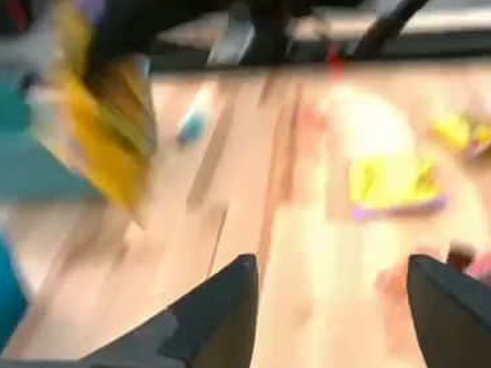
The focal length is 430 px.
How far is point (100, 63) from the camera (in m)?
0.15
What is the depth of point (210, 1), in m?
0.18
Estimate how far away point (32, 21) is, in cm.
353.6
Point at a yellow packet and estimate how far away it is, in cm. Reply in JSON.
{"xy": [395, 185], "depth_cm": 39.2}
